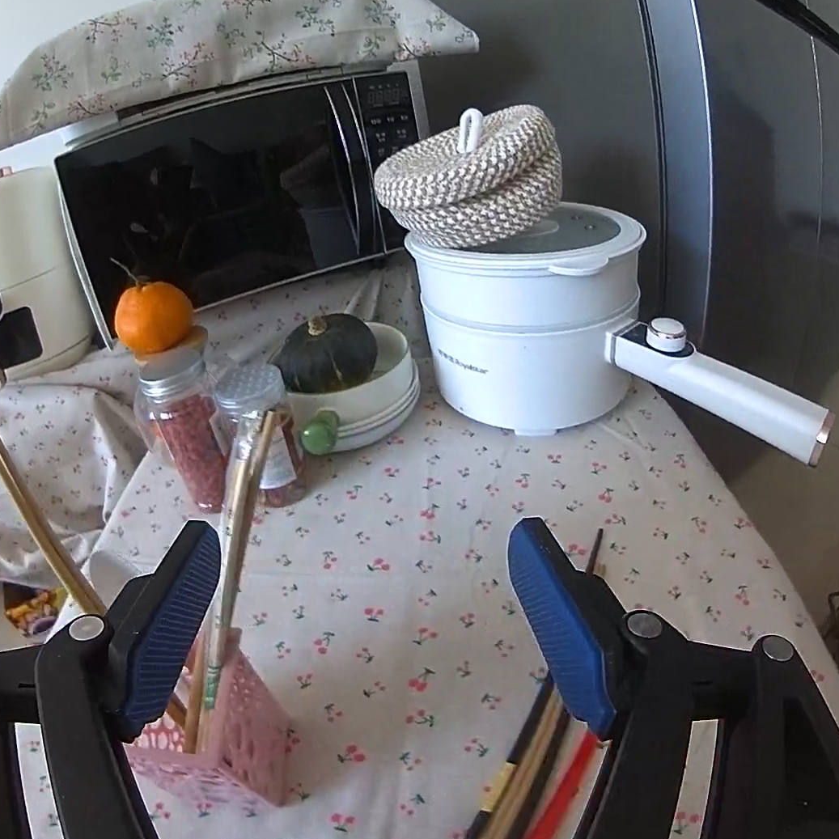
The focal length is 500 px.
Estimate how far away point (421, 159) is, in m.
0.41
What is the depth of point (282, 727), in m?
0.25
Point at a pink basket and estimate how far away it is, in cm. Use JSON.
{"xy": [239, 769], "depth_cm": 18.5}
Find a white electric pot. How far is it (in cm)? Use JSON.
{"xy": [536, 334], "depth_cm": 39.5}
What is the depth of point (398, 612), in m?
0.33
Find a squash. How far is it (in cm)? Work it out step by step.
Pixel: (329, 352)
Endpoints: (316, 315), (331, 390)
Size in pixels = √((331 - 316)² + (390 - 315)²) = 76 px
Actual size ≈ 7.8 cm
Distance = focal length · actual size / size in pixels = 500 · 7.8 / 76 = 51.3 cm
